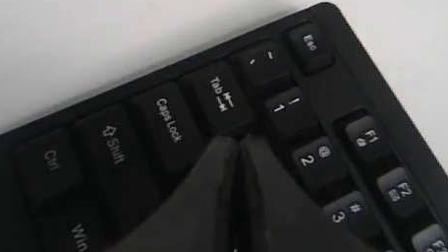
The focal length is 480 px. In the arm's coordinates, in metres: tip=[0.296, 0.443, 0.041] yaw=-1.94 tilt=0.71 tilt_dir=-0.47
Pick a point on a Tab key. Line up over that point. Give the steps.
Tab key: at (223, 98)
Going straight down, the gripper lands at: (218, 207)
Gap right in the picture ≈ -0.001 m
Gap up in the picture ≈ 0.033 m
Picture right, in the arm's axes = (cos(yaw), sin(yaw)) = (cos(-1.94), sin(-1.94)) = (-0.361, -0.933)
Picture up, in the arm's axes = (-sin(yaw), cos(yaw)) = (0.933, -0.361)
Move = gap right * picture right + gap up * picture up = -0.001 * (-0.361, -0.933) + 0.033 * (0.933, -0.361) = (0.031, -0.011) m
Target = tip + move = (0.296, 0.443) + (0.031, -0.011) = (0.327, 0.432) m
Distance to move = sqrt(0.031^2 + (-0.011)^2) = 0.033 m
Lined up before the move (within 0.02 m)? 0.033 >= 0.02, so no
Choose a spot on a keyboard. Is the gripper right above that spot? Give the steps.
Keyboard: at (66, 159)
Going straight down, the gripper lands at: (218, 207)
Gap right in the picture ≈ -0.050 m
Gap up in the picture ≈ 0.012 m
Picture right, in the arm's axes = (cos(yaw), sin(yaw)) = (cos(-1.94), sin(-1.94)) = (-0.361, -0.933)
Picture up, in the arm's axes = (-sin(yaw), cos(yaw)) = (0.933, -0.361)
Move = gap right * picture right + gap up * picture up = -0.050 * (-0.361, -0.933) + 0.012 * (0.933, -0.361) = (0.029, 0.042) m
Target = tip + move = (0.296, 0.443) + (0.029, 0.042) = (0.325, 0.485) m
Distance to move = sqrt(0.029^2 + 0.042^2) = 0.051 m
Lined up (within 0.02 m)? 0.051 >= 0.02, so no
